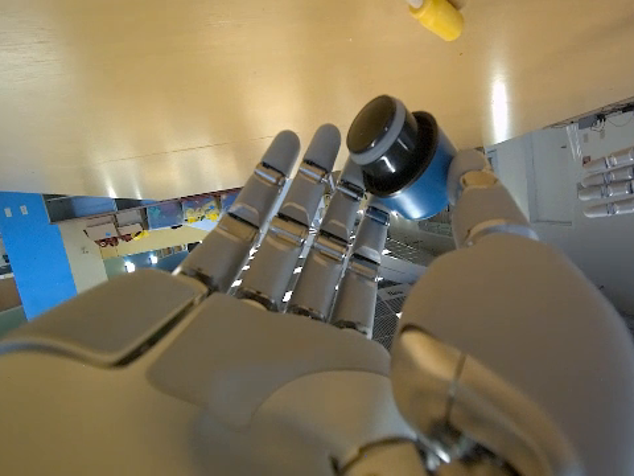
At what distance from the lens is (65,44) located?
0.854 feet

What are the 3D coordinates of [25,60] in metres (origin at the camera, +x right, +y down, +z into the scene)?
(-0.236, -0.135, 0.276)

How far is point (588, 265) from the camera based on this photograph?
3.373 meters

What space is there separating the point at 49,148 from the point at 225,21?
421 mm

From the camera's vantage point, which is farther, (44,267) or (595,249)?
(44,267)

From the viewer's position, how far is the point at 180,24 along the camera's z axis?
0.246 meters

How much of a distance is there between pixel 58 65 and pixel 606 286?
4.840 m

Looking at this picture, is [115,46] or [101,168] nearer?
[115,46]

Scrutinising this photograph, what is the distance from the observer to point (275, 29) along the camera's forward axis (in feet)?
0.865

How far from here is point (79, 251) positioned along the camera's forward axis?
15.156 ft

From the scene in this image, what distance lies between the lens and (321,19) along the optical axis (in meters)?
0.254

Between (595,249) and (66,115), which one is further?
(595,249)

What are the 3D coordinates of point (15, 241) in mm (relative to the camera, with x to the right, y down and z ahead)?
(-4070, 50, 4534)

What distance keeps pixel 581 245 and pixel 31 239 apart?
7.417 meters

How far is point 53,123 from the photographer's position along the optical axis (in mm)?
410

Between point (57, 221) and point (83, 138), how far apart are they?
521.1cm

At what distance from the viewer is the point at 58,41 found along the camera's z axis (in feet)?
0.841

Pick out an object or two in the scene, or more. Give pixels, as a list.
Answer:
- cap [396,148]
